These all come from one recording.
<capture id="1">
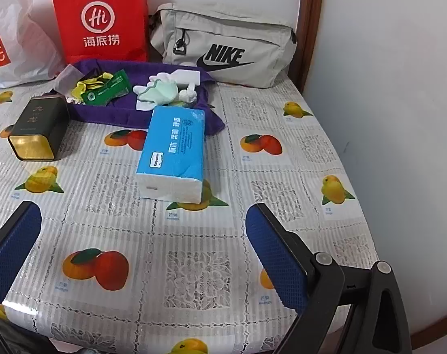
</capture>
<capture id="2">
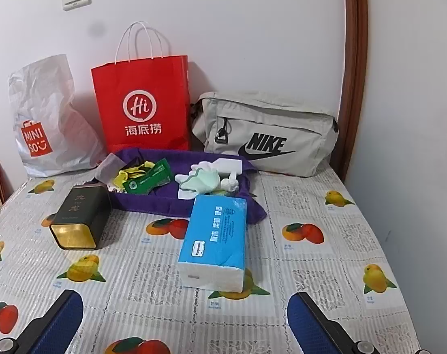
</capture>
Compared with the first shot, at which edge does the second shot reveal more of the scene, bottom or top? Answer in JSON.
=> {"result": "top"}
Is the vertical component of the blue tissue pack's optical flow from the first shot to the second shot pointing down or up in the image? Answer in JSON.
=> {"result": "down"}
